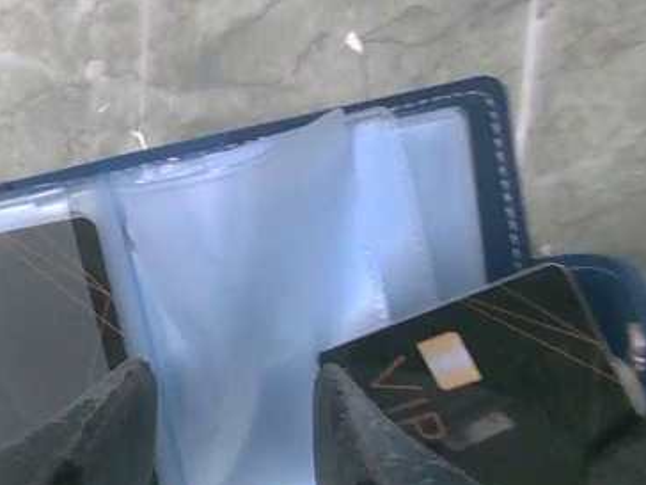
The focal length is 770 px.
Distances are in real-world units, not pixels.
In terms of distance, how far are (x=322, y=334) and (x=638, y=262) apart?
74mm

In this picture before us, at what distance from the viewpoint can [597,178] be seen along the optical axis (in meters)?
0.17

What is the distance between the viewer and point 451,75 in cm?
16.2

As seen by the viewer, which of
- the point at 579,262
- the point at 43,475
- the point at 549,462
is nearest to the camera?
the point at 43,475

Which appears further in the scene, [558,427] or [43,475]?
[558,427]

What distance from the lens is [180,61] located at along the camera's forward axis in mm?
153

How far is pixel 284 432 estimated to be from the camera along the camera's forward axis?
0.16m

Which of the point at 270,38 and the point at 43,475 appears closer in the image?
the point at 43,475

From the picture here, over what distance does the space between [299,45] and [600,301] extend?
0.257 feet

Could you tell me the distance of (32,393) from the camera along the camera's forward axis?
14.8 centimetres

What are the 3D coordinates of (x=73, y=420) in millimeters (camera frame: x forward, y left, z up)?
(106, 36, -25)

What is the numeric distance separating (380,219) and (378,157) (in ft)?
0.04

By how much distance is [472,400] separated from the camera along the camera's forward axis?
0.14 m

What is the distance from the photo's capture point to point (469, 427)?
0.475 feet

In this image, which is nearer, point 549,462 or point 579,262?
point 549,462

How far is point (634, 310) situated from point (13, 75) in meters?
0.13

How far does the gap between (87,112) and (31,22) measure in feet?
0.07

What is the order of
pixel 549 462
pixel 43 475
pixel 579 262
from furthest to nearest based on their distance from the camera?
pixel 579 262 > pixel 549 462 > pixel 43 475

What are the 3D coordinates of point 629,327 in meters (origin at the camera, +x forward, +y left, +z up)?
(0.151, -0.059, -0.017)

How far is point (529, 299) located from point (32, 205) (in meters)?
0.10

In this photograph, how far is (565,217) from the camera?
17.1cm

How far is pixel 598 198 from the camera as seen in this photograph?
172mm

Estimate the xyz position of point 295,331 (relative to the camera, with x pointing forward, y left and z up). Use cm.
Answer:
(15.5, 0.6, -1.8)
